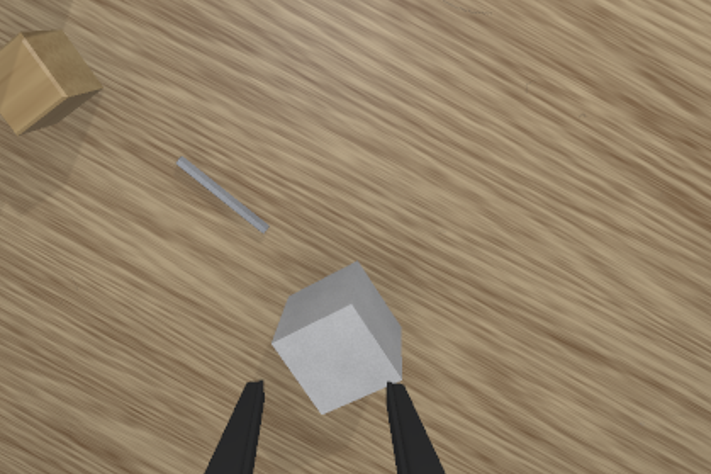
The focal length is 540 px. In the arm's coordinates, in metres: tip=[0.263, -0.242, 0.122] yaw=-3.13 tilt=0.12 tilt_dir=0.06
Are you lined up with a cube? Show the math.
Cube: at (340, 338)
Spot straight below the gripper: (335, 333)
Offset right in the picture ~ 0.002 m
Offset up in the picture ~ -0.002 m
Picture right, in the arm's axes = (cos(yaw), sin(yaw)) = (cos(-3.13), sin(-3.13)) = (-1.000, -0.012)
Picture up, in the arm's axes = (-sin(yaw), cos(yaw)) = (0.012, -1.000)
Move = offset right * picture right + offset up * picture up = 0.002 * (-1.000, -0.012) + (-0.002) * (0.012, -1.000) = (-0.002, 0.002) m
New position = tip + move = (0.263, -0.242) + (-0.002, 0.002) = (0.261, -0.240) m
Length of the move = sqrt((-0.002)**2 + 0.002**2) = 0.003 m
Lined up (within 0.02 m)? 0.003 < 0.02, so yes
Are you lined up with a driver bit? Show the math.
Driver bit: at (223, 194)
Spot straight below the gripper: (335, 333)
Offset right in the picture ~ -0.046 m
Offset up in the picture ~ 0.038 m
Picture right, in the arm's axes = (cos(yaw), sin(yaw)) = (cos(-3.13), sin(-3.13)) = (-1.000, -0.012)
Picture up, in the arm's axes = (-sin(yaw), cos(yaw)) = (0.012, -1.000)
Move = offset right * picture right + offset up * picture up = -0.046 * (-1.000, -0.012) + 0.038 * (0.012, -1.000) = (0.046, -0.037) m
New position = tip + move = (0.263, -0.242) + (0.046, -0.037) = (0.309, -0.279) m
Length of the move = sqrt(0.046**2 + (-0.037)**2) = 0.059 m
Lined up (within 0.02 m)? 0.059 >= 0.02, so no
